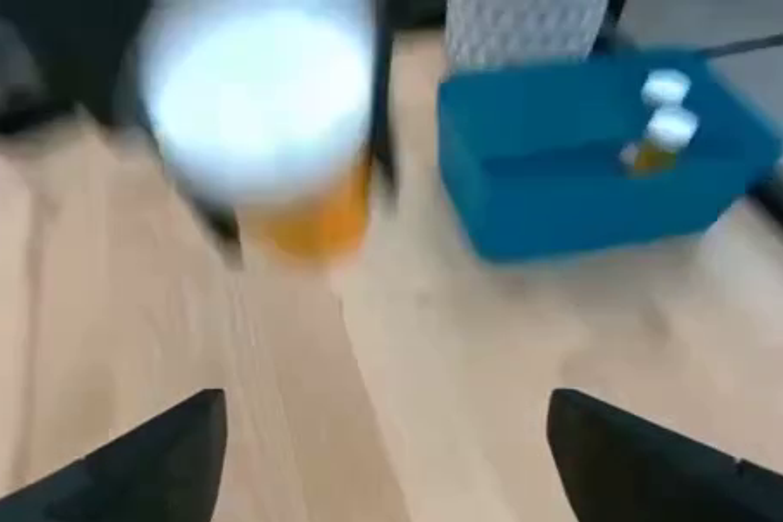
Query: sideways offset the blue bin at (540, 121) vs gripper
Result: 14.3 cm to the right.
Query: need to line the fingers up with the white cap at (666, 87), which way, left or right?
Result: Right.
Query: To have my jaws aim straight at the blue bin at (540, 121), which way in my camera view: up or down?
Result: Up.
Query: What's the forward offset of the blue bin at (540, 121) from the fingertips along the tool axis?
Result: 34.1 cm.
Query: How far should the end effector advance along its axis to be level with the white cap at (666, 87)?
Result: 29.9 cm.
